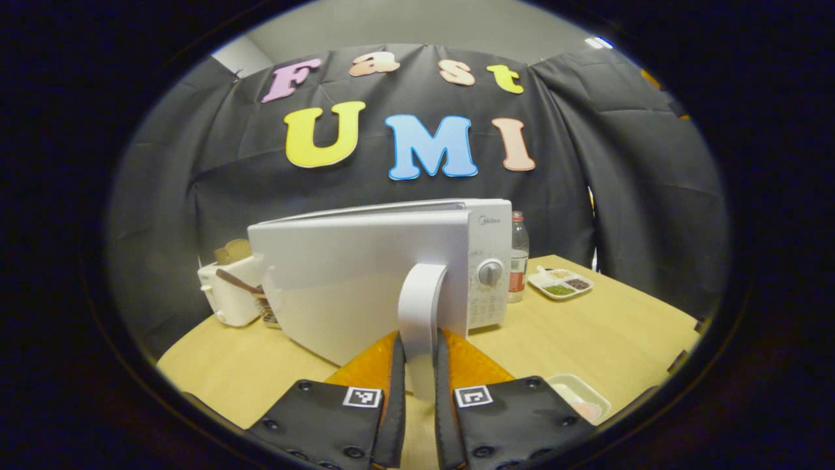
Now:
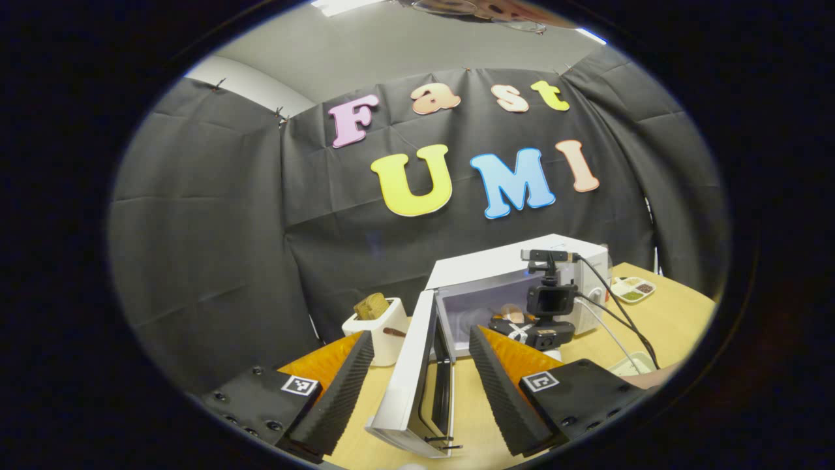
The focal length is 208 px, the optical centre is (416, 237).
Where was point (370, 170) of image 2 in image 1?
[283, 121]
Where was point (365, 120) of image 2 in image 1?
[300, 79]
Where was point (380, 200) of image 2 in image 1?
[282, 150]
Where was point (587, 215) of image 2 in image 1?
[514, 196]
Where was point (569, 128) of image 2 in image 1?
[515, 108]
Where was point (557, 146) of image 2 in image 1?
[494, 121]
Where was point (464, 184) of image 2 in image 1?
[374, 141]
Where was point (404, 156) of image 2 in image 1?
[319, 110]
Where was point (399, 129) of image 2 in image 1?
[326, 87]
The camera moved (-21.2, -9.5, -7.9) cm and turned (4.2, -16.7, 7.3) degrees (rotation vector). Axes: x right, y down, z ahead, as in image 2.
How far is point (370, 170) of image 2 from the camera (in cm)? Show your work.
Match in image 1: (283, 121)
Lens distortion: too large to triangulate
Estimated depth ≈ 88.5 cm
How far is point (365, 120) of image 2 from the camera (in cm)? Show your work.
Match in image 1: (300, 79)
Lens distortion: too large to triangulate
Estimated depth ≈ 92.2 cm
